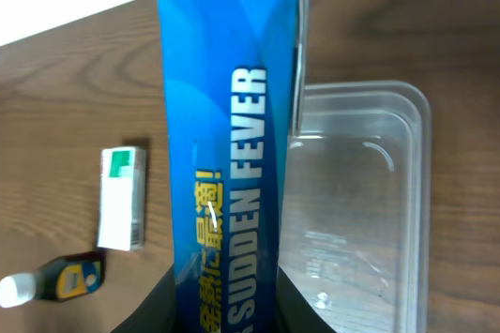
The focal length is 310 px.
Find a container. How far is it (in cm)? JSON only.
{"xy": [355, 245], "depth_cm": 25.9}
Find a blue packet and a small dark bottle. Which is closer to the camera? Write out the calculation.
Blue packet: at (215, 144), depth ≈ 5.5 cm
Small dark bottle: at (69, 277), depth ≈ 35.0 cm
Compare the depths: 5.5 < 35.0
Closer: blue packet
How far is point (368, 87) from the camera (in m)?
0.176
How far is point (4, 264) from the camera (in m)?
0.518
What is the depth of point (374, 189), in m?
0.256
